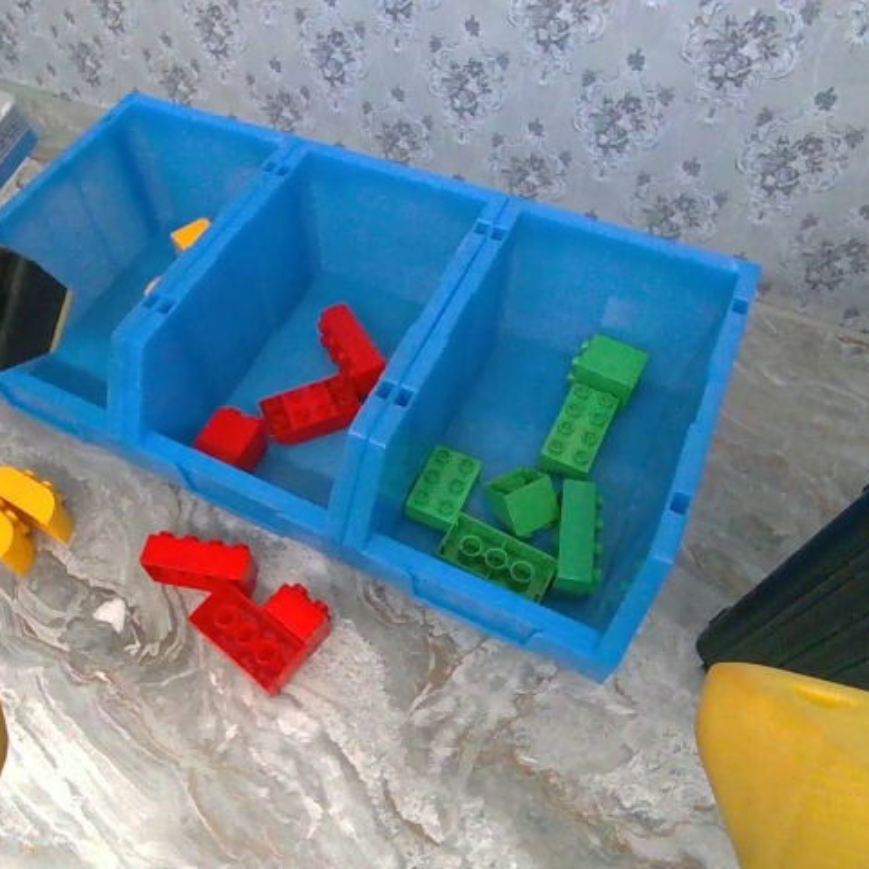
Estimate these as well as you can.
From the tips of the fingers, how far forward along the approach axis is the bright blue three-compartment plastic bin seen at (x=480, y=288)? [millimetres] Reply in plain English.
Moving straight along its axis, the tool tip reaches the level of the bright blue three-compartment plastic bin seen at (x=480, y=288) after 338 millimetres.
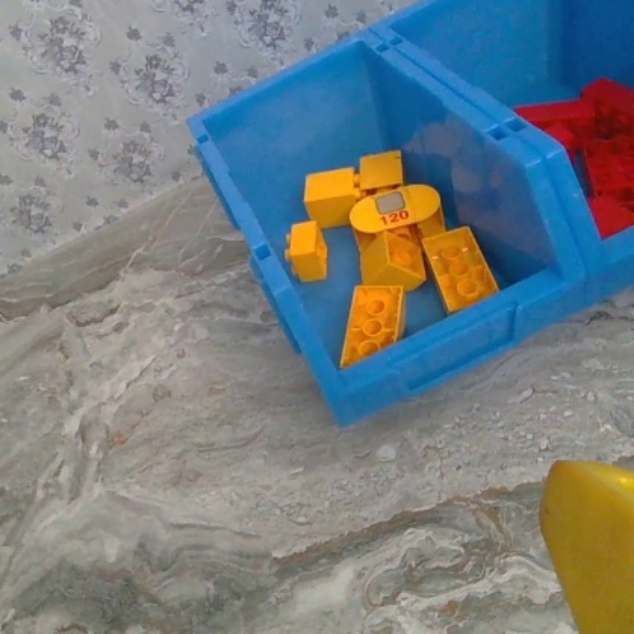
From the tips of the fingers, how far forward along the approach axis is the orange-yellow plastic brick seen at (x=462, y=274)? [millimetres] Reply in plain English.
Moving straight along its axis, the tool tip reaches the level of the orange-yellow plastic brick seen at (x=462, y=274) after 279 millimetres.
